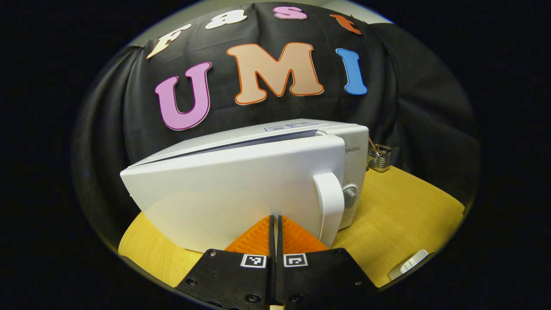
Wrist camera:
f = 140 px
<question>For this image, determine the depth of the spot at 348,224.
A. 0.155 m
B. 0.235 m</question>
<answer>B</answer>
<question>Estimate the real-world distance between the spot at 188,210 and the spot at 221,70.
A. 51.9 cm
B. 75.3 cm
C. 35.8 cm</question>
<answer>A</answer>
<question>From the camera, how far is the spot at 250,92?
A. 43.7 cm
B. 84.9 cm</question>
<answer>A</answer>
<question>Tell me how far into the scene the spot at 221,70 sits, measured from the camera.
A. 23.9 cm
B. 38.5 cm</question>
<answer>B</answer>
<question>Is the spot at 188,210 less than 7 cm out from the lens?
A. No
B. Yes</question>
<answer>A</answer>
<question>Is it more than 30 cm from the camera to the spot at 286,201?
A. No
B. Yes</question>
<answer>A</answer>
